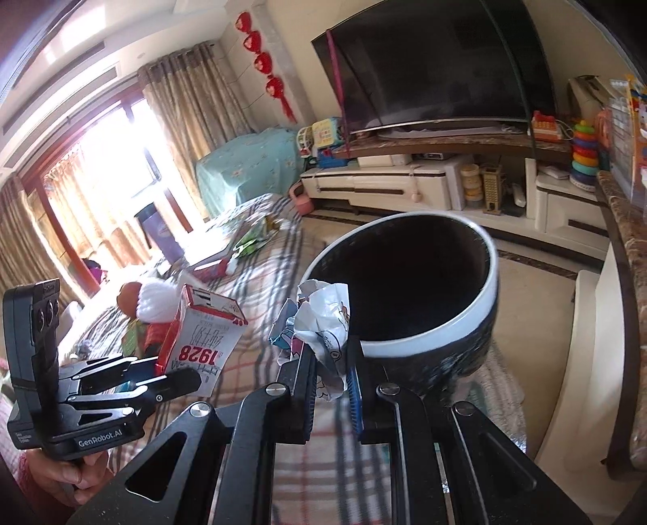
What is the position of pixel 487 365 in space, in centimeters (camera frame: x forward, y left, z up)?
(37.9, -29.8, -16.5)

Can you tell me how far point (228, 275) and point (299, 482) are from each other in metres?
0.35

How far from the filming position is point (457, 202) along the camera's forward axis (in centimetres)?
95.8

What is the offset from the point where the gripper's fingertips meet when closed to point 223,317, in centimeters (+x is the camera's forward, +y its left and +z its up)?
(2.4, 7.1, 1.0)

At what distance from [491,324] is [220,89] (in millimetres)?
2975

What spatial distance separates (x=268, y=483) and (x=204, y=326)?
124 mm

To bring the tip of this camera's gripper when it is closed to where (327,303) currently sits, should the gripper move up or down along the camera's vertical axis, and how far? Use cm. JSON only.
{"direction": "up", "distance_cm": 2.4}

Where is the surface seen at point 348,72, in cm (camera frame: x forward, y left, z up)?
(104.0, -11.1, 115.0)

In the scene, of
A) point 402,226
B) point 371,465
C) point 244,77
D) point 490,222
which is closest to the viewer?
point 371,465

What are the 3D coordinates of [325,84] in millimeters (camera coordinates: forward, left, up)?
(1393, 21, 1388)

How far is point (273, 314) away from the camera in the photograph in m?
0.27

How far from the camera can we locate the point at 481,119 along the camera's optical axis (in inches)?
29.78

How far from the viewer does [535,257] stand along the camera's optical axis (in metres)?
0.73

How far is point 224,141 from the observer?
2195 millimetres

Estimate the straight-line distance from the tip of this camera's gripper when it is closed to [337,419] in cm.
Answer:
8.4

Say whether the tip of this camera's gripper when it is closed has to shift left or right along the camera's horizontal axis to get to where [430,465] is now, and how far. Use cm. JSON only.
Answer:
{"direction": "right", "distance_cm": 2.3}

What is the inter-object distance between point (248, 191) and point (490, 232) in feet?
5.03

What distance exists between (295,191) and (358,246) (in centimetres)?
163.6

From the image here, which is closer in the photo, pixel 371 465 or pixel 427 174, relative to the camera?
pixel 371 465

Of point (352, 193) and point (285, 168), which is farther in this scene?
point (285, 168)

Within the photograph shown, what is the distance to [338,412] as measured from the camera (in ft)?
0.58

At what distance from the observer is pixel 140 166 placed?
8.210ft

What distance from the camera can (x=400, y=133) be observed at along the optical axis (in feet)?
3.53

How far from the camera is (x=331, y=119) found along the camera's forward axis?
4.492 ft

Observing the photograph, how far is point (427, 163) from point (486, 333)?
1.10 meters

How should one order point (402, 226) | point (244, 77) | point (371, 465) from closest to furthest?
point (371, 465) → point (402, 226) → point (244, 77)

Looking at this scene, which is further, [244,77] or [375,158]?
[244,77]
